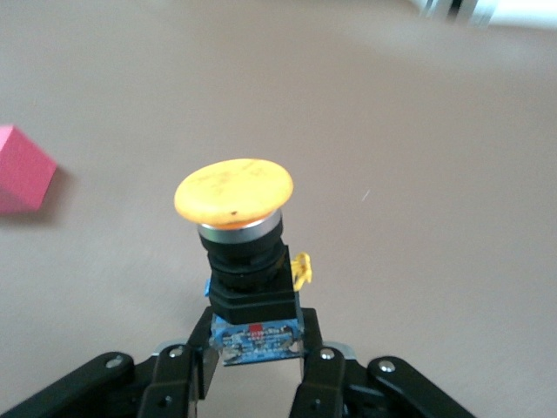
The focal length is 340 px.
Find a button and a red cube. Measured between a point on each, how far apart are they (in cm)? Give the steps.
Button: pixel (248, 261), depth ≈ 11.0 cm
Red cube: pixel (22, 170), depth ≈ 31.3 cm
Difference across the image ≈ 23.9 cm
Depth difference = 31.3 − 11.0 = 20.3 cm
Straight-line distance = √(difference across the image² + depth difference²) = √(23.9² + 20.3²) = 31.4 cm
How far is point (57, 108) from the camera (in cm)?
40.9
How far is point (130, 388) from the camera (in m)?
0.106
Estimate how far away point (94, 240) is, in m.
0.305
